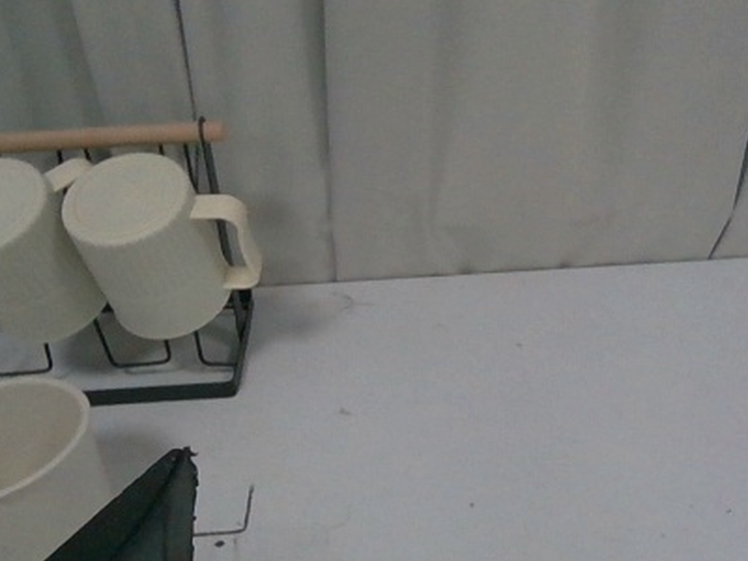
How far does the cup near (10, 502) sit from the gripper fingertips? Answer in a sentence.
From the end effector fingertips to the cup near (10, 502) it is 306 millimeters.
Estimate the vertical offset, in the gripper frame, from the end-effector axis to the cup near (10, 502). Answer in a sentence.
In the gripper's own frame, the vertical correction needed to align with the cup near (10, 502) is 180 millimeters down.
